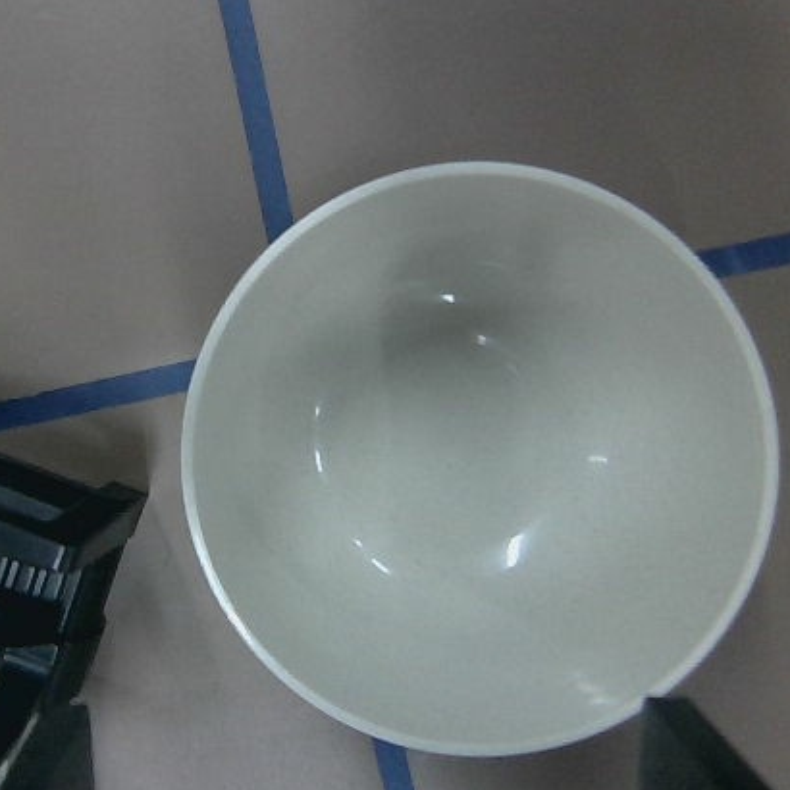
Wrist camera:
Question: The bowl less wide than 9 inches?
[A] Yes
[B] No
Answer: A

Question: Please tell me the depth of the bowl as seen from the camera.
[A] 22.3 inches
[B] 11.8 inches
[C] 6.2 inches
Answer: B

